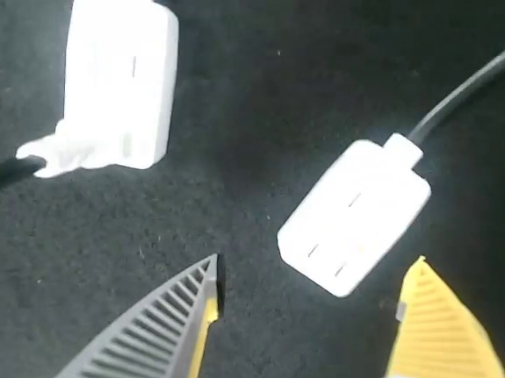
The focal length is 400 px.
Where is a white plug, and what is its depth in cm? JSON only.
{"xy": [368, 197], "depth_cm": 12.8}
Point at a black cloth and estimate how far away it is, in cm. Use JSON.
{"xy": [285, 81], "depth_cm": 13.9}
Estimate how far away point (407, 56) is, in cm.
13.5
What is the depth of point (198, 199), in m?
0.153
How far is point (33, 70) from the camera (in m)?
0.140
